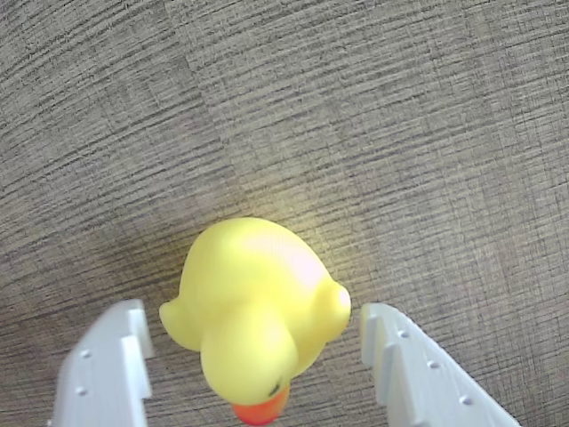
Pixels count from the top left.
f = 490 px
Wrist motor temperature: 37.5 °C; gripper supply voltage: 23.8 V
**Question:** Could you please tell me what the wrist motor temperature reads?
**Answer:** 37.5 °C

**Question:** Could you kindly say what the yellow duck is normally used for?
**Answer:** It is normally used as a toy, often for play in the bath.

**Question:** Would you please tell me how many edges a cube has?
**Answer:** A cube has twelve edges.

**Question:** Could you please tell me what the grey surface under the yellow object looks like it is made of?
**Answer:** Wood or wood-effect material

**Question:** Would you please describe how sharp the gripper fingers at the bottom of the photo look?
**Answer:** Somewhat blurry, especially the left one

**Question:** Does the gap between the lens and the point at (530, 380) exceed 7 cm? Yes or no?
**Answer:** Yes.

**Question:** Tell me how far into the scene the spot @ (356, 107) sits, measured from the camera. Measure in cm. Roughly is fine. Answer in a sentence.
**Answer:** The camera sees the spot @ (356, 107) at a depth of 9 cm.

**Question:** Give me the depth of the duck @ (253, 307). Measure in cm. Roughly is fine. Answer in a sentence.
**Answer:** The distance between the lens and the duck @ (253, 307) is 9 cm.

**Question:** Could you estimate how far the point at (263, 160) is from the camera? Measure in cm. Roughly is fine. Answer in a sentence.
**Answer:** The depth at the point at (263, 160) is 10 cm.

